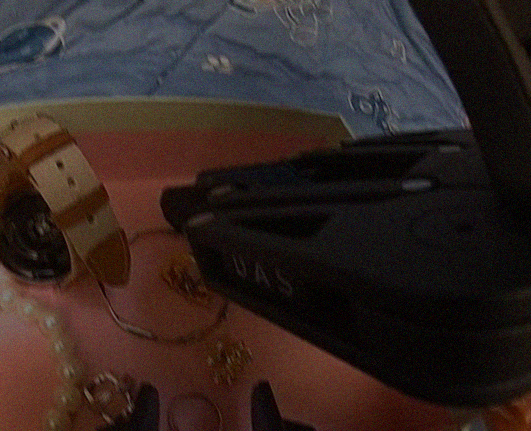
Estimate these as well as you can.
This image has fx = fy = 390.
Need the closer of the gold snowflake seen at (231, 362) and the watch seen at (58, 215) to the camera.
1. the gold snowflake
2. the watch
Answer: 2.
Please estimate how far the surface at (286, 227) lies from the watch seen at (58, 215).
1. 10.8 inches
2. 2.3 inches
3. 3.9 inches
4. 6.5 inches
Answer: 2.
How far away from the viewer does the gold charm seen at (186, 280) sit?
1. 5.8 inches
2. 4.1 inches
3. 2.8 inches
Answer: 1.
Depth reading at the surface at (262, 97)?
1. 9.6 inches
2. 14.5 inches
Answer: 1.
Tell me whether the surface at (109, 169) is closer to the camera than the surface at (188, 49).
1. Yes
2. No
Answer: 1.
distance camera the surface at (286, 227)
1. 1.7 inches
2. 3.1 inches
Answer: 2.
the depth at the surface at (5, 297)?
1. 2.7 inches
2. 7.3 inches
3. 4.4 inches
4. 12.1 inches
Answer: 3.
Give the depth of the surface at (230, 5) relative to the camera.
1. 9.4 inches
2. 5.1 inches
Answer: 1.
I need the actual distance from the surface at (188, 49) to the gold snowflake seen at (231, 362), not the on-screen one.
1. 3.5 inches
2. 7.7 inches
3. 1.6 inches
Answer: 2.
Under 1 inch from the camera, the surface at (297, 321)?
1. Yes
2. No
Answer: 2.
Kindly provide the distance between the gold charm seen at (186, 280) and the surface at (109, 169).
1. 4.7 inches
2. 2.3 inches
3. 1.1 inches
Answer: 2.
